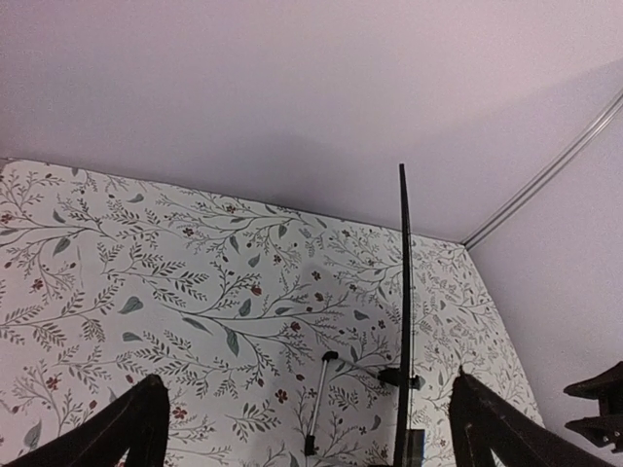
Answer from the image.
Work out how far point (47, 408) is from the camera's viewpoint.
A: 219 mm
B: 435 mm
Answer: A
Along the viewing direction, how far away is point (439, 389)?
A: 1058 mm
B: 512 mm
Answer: B
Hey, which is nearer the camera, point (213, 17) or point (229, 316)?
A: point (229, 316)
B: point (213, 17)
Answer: B
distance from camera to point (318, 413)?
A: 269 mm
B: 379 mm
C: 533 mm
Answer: B
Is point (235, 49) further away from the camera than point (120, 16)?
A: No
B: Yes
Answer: B
